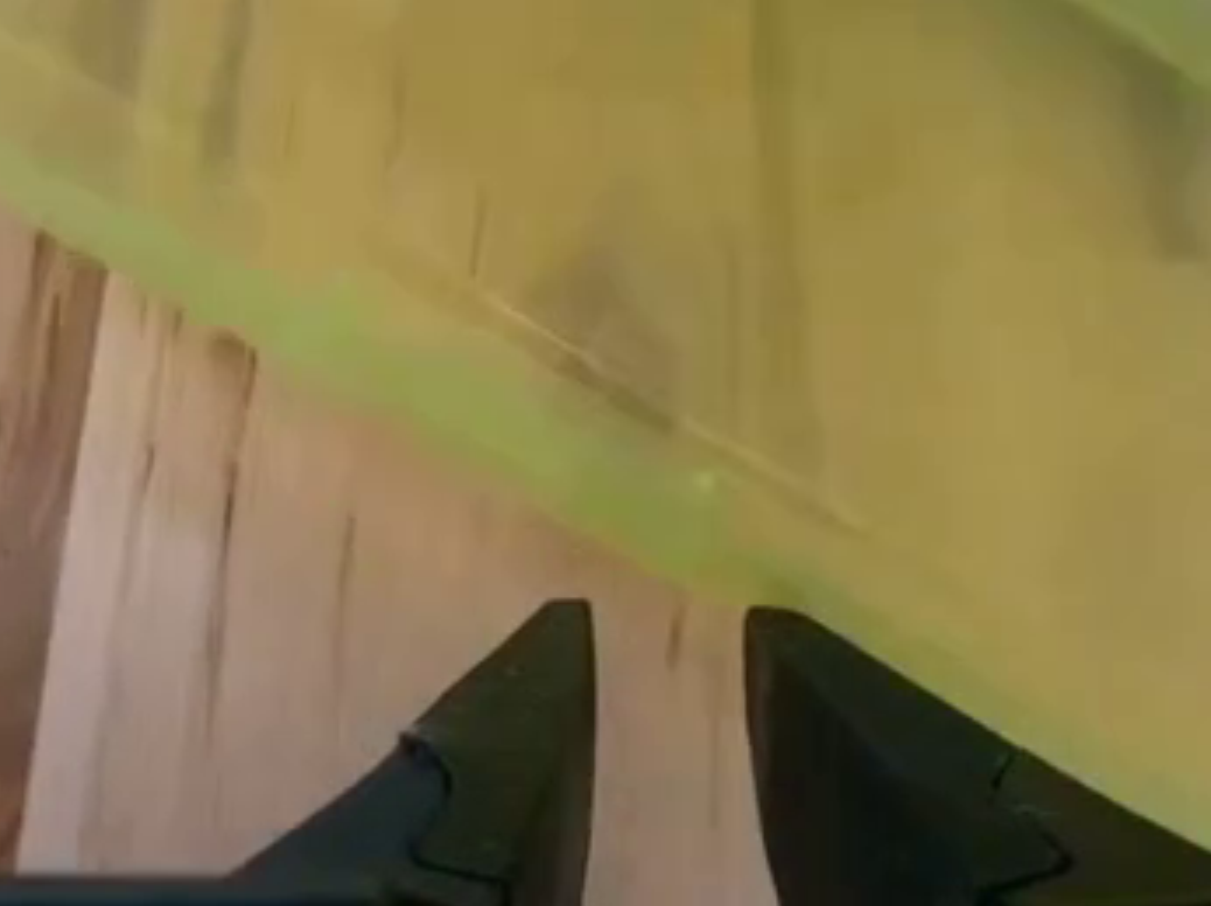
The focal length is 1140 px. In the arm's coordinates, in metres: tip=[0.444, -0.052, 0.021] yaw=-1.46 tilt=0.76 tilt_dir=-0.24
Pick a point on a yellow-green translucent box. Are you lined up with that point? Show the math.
Yellow-green translucent box: at (918, 194)
Where the gripper would land, going straight down: (609, 697)
Gap right in the image ≈ 0.049 m
Gap up in the image ≈ 0.077 m
Image right, in the arm's axes = (cos(yaw), sin(yaw)) = (cos(-1.46), sin(-1.46)) = (0.111, -0.994)
Image up, in the arm's axes = (-sin(yaw), cos(yaw)) = (0.994, 0.111)
Move = gap right × image right + gap up × image up = 0.049 × (0.111, -0.994) + 0.077 × (0.994, 0.111) = (0.082, -0.040) m
New position = tip + move = (0.444, -0.052) + (0.082, -0.040) = (0.526, -0.092) m
Length of the move = √(0.082² + (-0.040)²) = 0.091 m
Lined up (within 0.02 m)? 0.091 ≥ 0.02, so no
